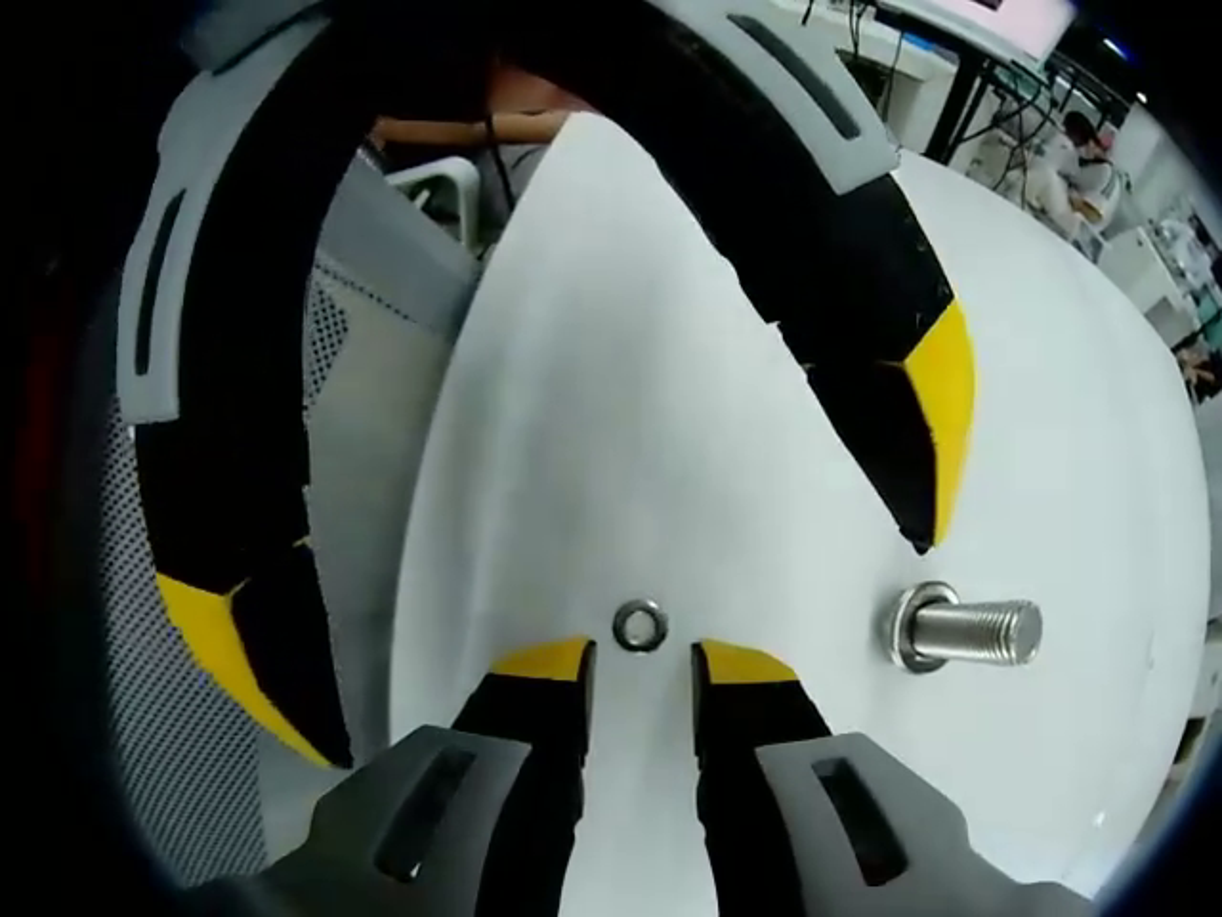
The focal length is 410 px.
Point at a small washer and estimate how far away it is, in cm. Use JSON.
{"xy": [638, 625], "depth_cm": 13.4}
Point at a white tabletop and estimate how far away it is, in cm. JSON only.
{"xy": [575, 346], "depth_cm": 16.8}
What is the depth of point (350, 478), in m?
0.158
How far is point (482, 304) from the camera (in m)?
0.180
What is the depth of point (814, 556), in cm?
13.6
